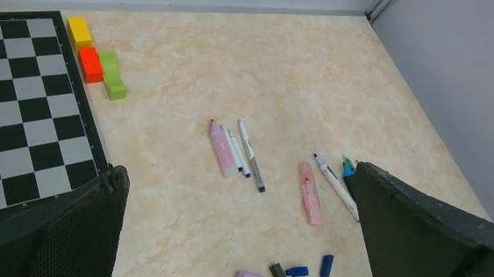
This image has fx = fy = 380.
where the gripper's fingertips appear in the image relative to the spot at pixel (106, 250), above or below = Above
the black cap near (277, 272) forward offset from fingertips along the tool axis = 102 mm
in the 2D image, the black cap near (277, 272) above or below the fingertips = Below
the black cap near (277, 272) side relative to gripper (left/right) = Right
